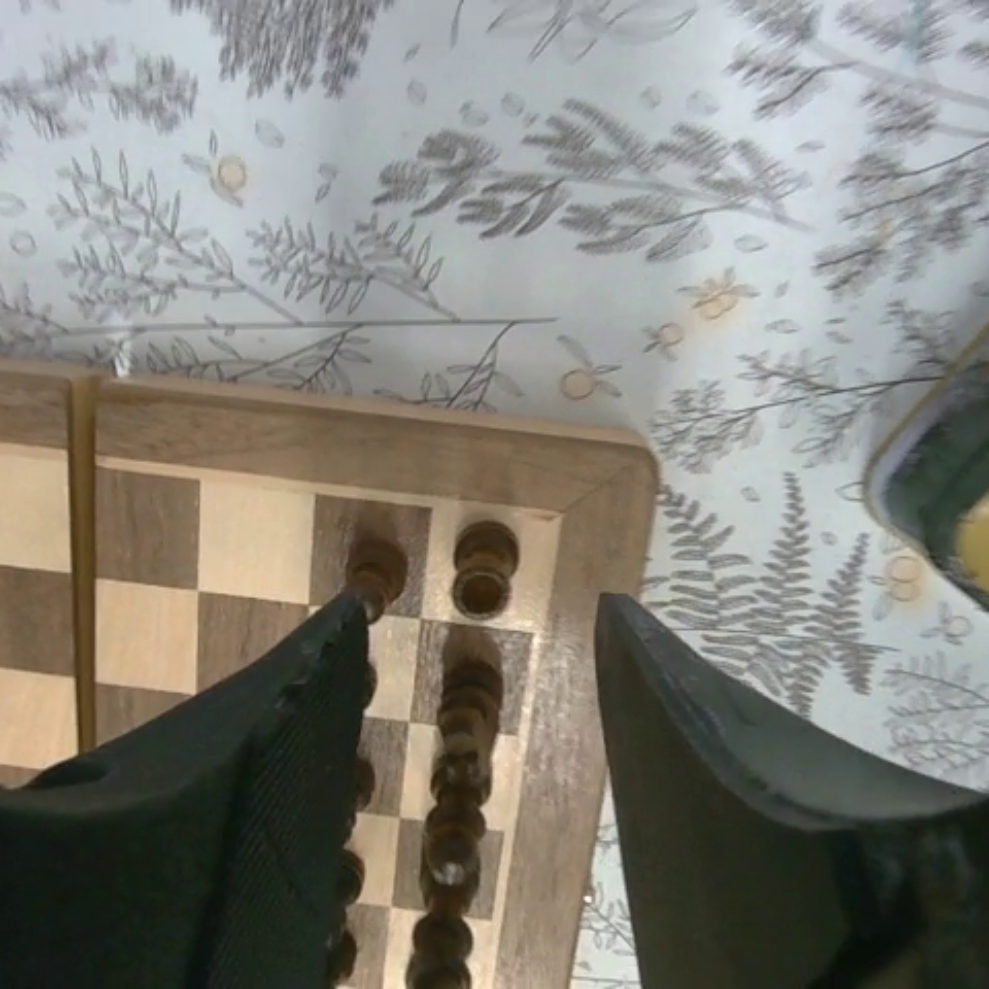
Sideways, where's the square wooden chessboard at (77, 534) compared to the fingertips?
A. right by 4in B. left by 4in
B
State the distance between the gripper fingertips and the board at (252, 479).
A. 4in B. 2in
A
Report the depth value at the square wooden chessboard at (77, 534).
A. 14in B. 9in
B
